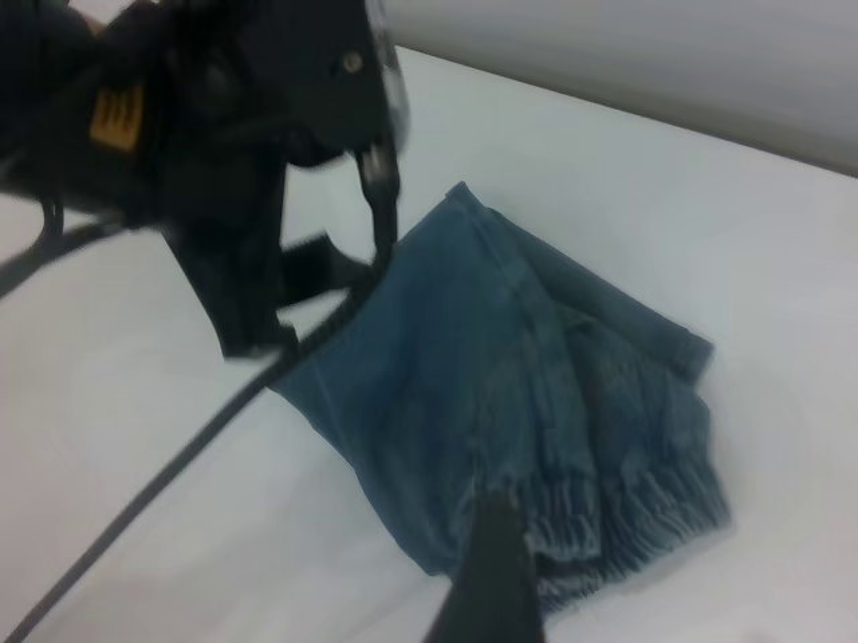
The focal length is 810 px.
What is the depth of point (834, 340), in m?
0.510
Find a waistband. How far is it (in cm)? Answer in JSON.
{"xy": [624, 312], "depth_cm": 56.1}
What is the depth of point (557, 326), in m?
0.564
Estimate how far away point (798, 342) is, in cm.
51.8
